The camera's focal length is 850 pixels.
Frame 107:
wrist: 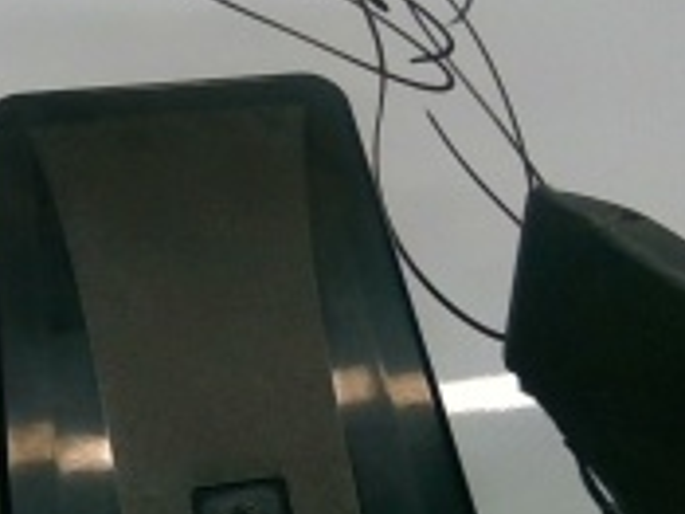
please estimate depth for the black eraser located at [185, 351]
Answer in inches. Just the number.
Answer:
3.7
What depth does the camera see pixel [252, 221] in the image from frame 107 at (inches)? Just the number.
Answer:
4.1
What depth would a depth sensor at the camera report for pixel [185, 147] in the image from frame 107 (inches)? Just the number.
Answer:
4.2
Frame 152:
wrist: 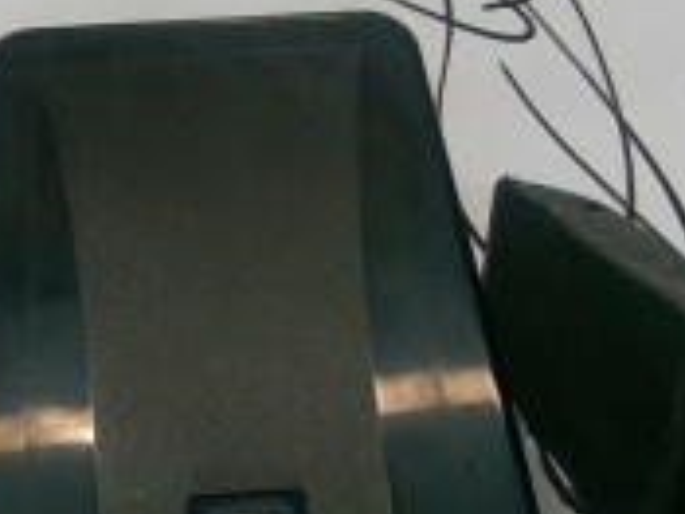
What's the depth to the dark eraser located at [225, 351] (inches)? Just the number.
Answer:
3.1
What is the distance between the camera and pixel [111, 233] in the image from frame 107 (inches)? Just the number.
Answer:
3.9
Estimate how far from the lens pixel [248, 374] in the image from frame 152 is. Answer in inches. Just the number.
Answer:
3.1
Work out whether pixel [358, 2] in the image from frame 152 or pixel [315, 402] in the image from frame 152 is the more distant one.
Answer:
pixel [358, 2] in the image from frame 152
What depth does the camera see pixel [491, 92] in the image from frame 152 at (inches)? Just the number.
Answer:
5.5
